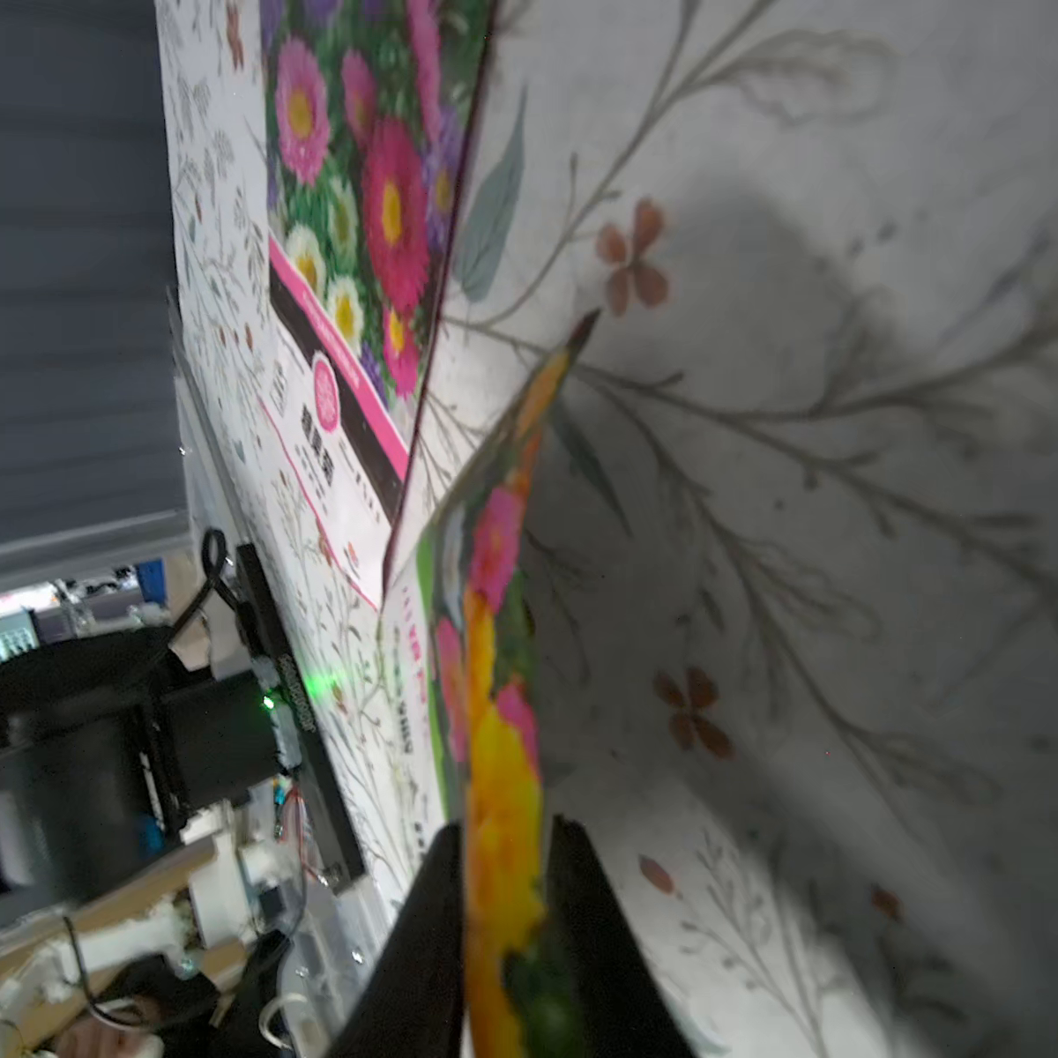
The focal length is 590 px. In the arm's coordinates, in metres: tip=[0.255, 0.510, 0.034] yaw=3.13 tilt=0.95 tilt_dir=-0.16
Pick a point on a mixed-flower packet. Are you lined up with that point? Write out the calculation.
Mixed-flower packet: pixel (374, 68)
Where the gripper would land if lowered straight down: (615, 795)
Gap right in the image ≈ -0.075 m
Gap up in the image ≈ 0.119 m
Image right, in the arm's axes = (cos(yaw), sin(yaw)) = (cos(3.13), sin(3.13)) = (-1.000, 0.012)
Image up, in the arm's axes = (-sin(yaw), cos(yaw)) = (-0.012, -1.000)
Move = gap right × image right + gap up × image up = -0.075 × (-1.000, 0.012) + 0.119 × (-0.012, -1.000) = (0.074, -0.120) m
New position = tip + move = (0.255, 0.510) + (0.074, -0.120) = (0.329, 0.390) m
Length of the move = √(0.074² + (-0.120)²) = 0.141 m
Lined up (within 0.02 m)? 0.141 ≥ 0.02, so no
